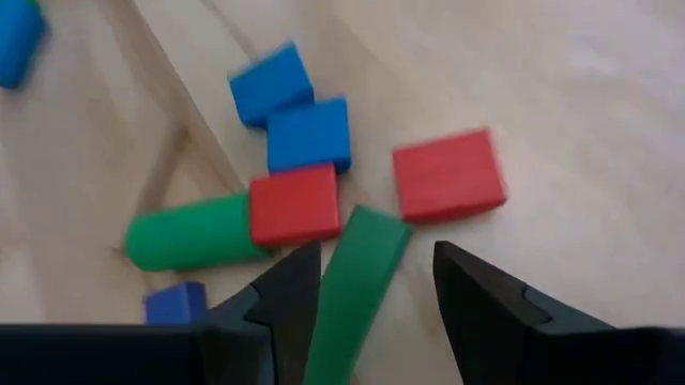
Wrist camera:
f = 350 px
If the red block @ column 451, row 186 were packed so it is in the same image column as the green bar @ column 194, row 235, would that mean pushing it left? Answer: Yes
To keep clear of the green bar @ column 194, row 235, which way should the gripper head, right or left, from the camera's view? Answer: Right
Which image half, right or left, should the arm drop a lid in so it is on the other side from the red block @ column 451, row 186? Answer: Left
